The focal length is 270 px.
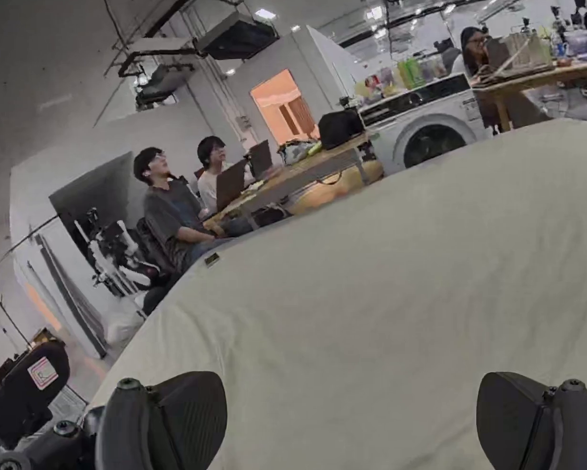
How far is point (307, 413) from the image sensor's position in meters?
0.34

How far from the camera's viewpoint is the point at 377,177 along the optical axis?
145.6 centimetres

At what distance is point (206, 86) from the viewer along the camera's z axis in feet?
18.77

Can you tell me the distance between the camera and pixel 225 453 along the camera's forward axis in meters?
0.34

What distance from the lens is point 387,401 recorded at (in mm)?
286

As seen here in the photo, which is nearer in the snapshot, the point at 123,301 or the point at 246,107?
the point at 123,301

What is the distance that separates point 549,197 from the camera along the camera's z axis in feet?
1.28

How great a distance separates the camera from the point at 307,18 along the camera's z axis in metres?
5.80

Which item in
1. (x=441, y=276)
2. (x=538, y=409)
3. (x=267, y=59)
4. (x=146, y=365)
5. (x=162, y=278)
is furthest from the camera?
(x=267, y=59)

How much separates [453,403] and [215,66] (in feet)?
24.08

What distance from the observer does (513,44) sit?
848 millimetres

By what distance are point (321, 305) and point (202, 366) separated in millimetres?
328

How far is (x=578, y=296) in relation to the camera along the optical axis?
0.691 ft

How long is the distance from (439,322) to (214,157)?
2.03 metres

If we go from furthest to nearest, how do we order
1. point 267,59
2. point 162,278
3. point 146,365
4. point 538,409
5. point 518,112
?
1. point 267,59
2. point 162,278
3. point 518,112
4. point 146,365
5. point 538,409

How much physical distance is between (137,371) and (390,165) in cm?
145.2

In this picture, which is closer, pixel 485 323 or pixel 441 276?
pixel 485 323

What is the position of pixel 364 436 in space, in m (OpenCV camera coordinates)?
(0.074, 0.244, 0.259)

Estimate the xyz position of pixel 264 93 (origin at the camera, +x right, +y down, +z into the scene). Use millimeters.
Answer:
(-827, -3437, 6110)

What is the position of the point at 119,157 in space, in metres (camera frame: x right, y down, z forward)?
(-3.360, -1.457, 4.437)

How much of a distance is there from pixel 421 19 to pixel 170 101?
6742 millimetres

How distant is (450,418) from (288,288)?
50.5 cm

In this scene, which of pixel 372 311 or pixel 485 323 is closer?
pixel 485 323
